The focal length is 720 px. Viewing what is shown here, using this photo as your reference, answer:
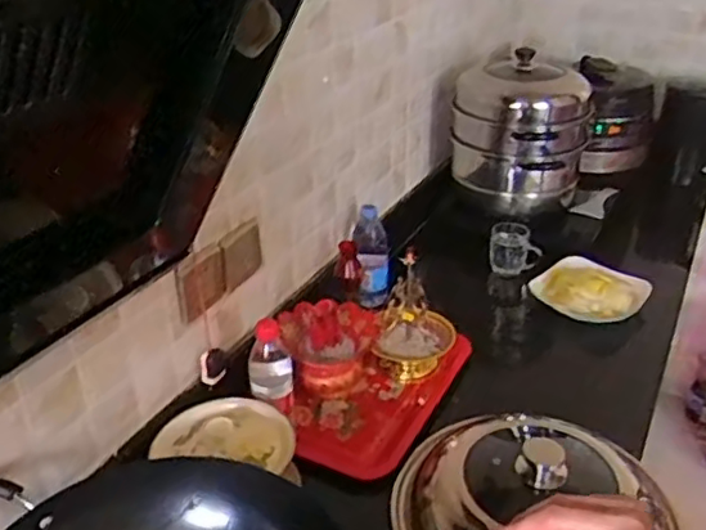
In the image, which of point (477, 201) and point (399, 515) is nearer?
point (399, 515)

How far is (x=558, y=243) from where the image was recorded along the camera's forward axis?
1.753 metres

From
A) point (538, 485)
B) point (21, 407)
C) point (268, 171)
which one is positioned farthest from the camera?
point (268, 171)

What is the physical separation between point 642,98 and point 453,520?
1.330 meters

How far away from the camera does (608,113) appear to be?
69.82 inches

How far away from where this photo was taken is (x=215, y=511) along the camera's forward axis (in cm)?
73.8

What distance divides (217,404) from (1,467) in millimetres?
304

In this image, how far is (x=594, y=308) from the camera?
53.06 inches

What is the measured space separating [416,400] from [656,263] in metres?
1.155

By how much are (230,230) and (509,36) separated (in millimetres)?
1521

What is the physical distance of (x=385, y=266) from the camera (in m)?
1.407

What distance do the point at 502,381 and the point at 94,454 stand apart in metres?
1.166

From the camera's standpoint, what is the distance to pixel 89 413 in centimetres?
88.0

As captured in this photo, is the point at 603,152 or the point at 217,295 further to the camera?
the point at 603,152

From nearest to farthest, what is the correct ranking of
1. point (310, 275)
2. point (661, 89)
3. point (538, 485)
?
1. point (538, 485)
2. point (310, 275)
3. point (661, 89)

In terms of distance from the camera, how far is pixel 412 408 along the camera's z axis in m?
1.210

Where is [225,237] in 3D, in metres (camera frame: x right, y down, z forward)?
(-0.184, -0.040, 1.040)

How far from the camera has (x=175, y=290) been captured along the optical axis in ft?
3.133

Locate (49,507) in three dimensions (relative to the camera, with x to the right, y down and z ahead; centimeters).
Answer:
(-31.2, 24.9, 74.2)

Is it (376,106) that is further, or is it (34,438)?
(376,106)

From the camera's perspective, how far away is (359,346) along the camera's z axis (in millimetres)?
1199

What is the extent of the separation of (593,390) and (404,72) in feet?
2.977

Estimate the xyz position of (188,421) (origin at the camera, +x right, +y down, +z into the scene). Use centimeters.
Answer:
(-22.8, 21.7, 99.9)
